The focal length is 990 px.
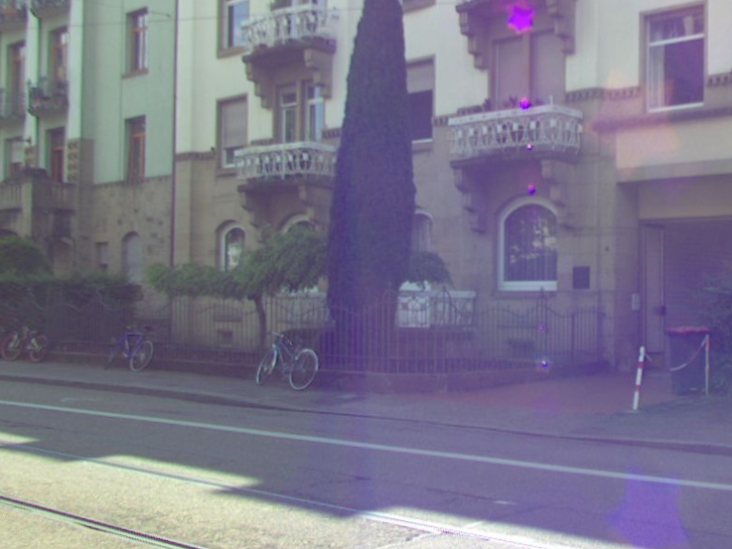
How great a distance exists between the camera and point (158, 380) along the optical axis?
19883mm

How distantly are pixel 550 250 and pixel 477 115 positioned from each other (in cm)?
334

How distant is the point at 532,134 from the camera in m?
21.7

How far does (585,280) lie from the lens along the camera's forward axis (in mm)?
20298

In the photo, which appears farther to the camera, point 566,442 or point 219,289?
point 219,289

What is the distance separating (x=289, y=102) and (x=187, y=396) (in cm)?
1350

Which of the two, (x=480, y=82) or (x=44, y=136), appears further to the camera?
(x=44, y=136)

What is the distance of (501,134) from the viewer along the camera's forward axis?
67.8 feet

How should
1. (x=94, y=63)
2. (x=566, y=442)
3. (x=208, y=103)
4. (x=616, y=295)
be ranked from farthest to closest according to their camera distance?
(x=94, y=63)
(x=208, y=103)
(x=616, y=295)
(x=566, y=442)

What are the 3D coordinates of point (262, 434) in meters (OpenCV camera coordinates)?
(-1.20, 1.88, 12.32)

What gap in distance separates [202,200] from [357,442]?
20.5 meters

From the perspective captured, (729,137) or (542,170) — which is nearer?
(729,137)

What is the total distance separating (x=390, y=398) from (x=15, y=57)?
28836mm

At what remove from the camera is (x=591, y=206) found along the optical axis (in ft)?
66.4

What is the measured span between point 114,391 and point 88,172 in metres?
18.4

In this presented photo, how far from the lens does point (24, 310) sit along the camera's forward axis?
28.5m

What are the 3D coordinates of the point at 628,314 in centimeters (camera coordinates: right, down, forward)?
(550, 81, 2019)

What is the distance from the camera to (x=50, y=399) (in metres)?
17.4

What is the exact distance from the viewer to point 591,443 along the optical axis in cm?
1166

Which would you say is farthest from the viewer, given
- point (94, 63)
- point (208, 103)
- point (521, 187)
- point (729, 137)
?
point (94, 63)

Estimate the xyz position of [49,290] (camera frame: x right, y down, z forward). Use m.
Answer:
(-8.50, 0.43, 28.97)

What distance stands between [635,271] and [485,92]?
5.41 meters

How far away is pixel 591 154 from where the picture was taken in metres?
20.3
